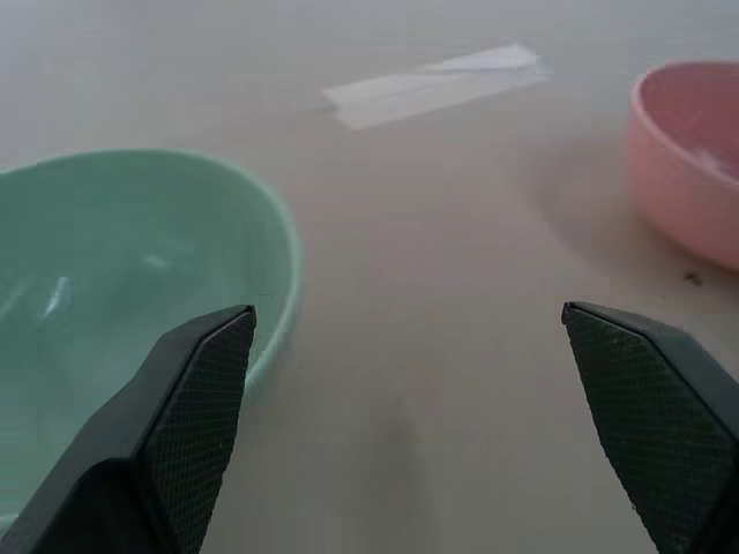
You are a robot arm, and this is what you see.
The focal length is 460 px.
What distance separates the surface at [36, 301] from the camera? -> 178 millimetres.
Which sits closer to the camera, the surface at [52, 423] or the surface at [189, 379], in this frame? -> The surface at [189, 379].
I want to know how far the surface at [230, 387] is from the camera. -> 85 millimetres.
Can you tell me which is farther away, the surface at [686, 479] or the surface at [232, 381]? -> The surface at [232, 381].
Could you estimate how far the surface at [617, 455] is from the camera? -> 82 millimetres.
